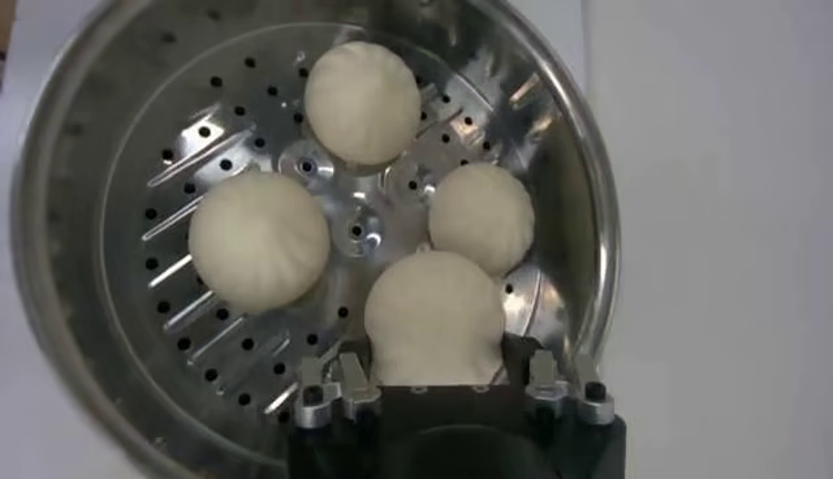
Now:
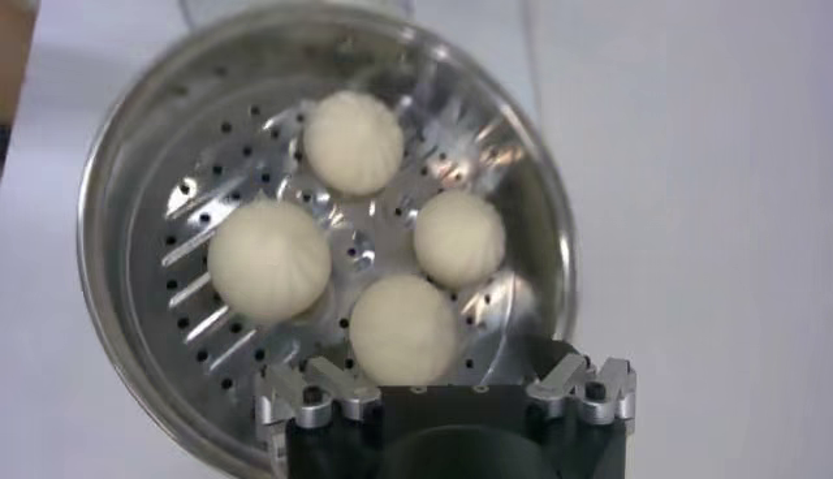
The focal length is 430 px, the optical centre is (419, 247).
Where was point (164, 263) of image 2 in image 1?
[144, 239]
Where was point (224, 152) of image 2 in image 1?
[213, 112]
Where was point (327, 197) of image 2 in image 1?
[330, 166]
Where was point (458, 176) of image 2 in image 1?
[486, 145]
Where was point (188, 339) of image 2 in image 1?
[168, 325]
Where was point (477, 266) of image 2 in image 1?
[499, 253]
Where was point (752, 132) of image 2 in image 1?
out of view
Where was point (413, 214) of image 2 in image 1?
[429, 188]
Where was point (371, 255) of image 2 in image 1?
[377, 237]
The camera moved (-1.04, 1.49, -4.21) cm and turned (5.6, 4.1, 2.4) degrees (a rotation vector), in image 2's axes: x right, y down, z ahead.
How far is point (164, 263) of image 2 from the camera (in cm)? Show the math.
In image 1: (144, 239)
Lens distortion: small
Without the rotation = (144, 239) rotated by (-5.6, -4.1, -2.4) degrees = (98, 295)
Shift in x = 98 - 164 = -66 px
Pixels from centre = 98 - 419 = -321 px
Depth = (focal length * move right - pixels from centre * move ahead) / shift = (430 * (-1.04) - (-321) * (-4.21)) / (-66) = (-447.2 - 1351.41) / (-66) = -1798.61 / (-66) = 27.3 cm
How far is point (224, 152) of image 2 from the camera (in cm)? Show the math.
In image 1: (213, 112)
Lens distortion: small
Without the rotation = (213, 112) rotated by (-5.6, -4.1, -2.4) degrees = (175, 162)
Shift in x = 175 - 224 = -49 px
Pixels from centre = 175 - 419 = -244 px
Depth = (focal length * move right - pixels from centre * move ahead) / shift = (430 * (-1.04) - (-244) * (-4.21)) / (-49) = (-447.2 - 1027.24) / (-49) = -1474.44 / (-49) = 30.1 cm
